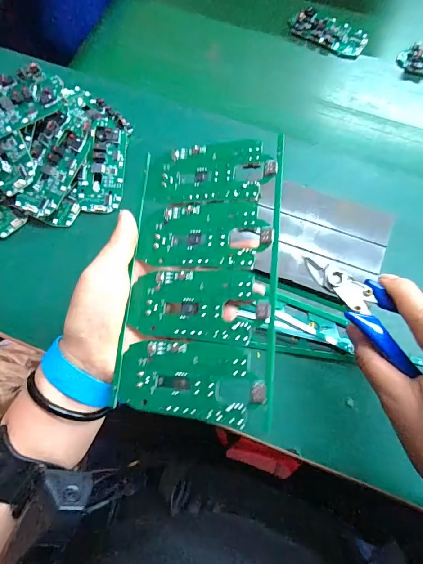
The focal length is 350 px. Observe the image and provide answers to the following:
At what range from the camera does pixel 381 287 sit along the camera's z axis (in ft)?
0.780

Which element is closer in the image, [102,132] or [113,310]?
[113,310]

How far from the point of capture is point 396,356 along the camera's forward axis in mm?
226

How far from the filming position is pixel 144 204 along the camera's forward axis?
0.268 m

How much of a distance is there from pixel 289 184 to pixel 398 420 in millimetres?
234

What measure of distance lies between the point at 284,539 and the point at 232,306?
21.7 cm

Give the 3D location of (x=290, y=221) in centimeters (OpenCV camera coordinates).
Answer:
(7.6, -5.8, 34.2)

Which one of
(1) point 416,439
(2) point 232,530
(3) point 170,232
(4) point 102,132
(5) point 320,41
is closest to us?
(1) point 416,439

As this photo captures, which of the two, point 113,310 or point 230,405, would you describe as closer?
point 230,405

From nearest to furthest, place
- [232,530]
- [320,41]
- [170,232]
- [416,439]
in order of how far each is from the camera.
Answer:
[416,439], [170,232], [232,530], [320,41]

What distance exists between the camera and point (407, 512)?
0.918 feet

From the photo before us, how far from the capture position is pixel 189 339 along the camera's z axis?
0.230 metres

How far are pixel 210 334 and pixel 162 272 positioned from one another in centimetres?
5.8

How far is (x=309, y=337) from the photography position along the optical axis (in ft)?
1.056

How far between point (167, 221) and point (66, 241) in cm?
14.9

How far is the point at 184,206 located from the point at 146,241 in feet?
0.124

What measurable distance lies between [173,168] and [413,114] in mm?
312

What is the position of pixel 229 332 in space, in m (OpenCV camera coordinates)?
(0.011, 0.032, 0.221)

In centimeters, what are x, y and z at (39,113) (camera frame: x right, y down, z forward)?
(-16.4, -16.1, 33.8)

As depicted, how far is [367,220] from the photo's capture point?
1.150 feet

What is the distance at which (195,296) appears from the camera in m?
0.236

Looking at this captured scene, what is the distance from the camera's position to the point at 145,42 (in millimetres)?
424
